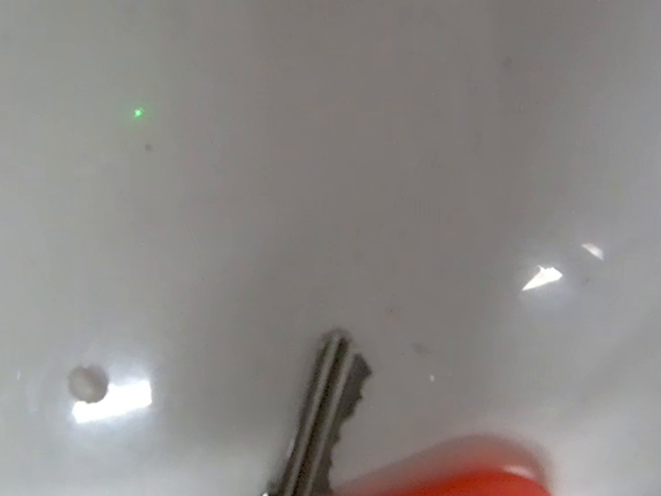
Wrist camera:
1. What's the depth to the surface at (10,174) (centimeters)?
7.6
2. I need the actual distance from the silver key at (324,413) to the surface at (68,276), not the on-screen one. I need it in centimeters.
4.1
3. What depth would a depth sensor at the camera report for the silver key at (324,413) (centimeters)?
8.7
